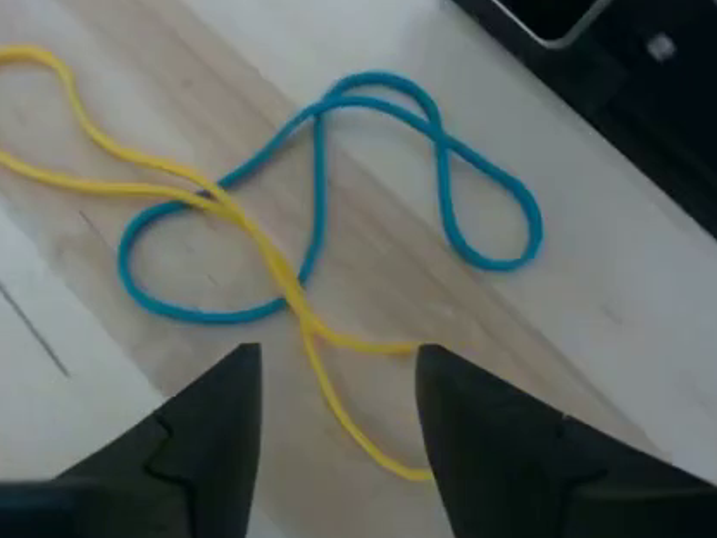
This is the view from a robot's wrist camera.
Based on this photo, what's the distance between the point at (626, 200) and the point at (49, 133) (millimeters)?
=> ~156 millimeters
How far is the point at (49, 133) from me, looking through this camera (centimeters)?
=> ~13 centimeters
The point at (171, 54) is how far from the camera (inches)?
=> ~6 inches
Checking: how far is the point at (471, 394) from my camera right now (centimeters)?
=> ~8 centimeters
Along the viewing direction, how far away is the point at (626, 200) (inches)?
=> ~7 inches
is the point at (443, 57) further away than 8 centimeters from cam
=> Yes
